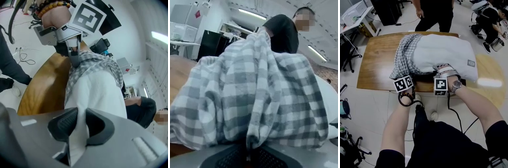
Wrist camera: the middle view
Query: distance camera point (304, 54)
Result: Depth: 412.1 cm.
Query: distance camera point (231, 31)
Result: Depth: 370.1 cm.
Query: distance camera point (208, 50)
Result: Depth: 133.3 cm.
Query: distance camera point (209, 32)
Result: Depth: 124.2 cm.
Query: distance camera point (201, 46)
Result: Depth: 129.4 cm.
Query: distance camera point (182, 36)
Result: Depth: 87.0 cm.
